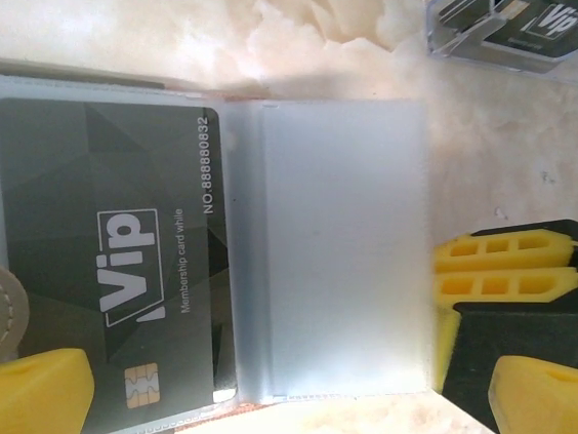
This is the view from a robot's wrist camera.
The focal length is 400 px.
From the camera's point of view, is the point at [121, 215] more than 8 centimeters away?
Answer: Yes.
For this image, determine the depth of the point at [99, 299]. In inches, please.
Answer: 4 inches.
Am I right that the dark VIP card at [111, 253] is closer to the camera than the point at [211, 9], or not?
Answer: Yes.
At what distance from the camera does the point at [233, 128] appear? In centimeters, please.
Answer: 12 centimeters.
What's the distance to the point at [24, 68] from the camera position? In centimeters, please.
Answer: 10 centimeters.
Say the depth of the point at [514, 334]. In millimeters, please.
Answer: 112 millimeters.
